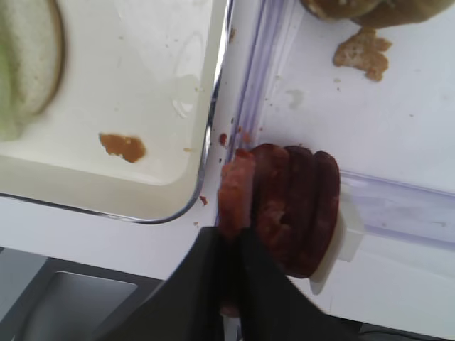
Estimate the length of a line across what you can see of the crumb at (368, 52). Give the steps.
True size ≈ 2.3 cm
Opposite edges: (343, 42), (388, 60)
Size in the image = √((388 - 343)² + (60 - 42)²) = 48 px
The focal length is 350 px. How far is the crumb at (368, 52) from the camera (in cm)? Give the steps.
Depth = focal length · true size / size in the image = 350 · 2.3 / 48 = 16.8 cm
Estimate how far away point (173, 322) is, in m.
0.066
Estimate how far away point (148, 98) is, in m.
0.180
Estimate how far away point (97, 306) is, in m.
0.420
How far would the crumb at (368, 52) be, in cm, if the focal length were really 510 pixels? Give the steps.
Depth = focal length · true size / size in the image = 510 · 2.3 / 48 = 24.4 cm
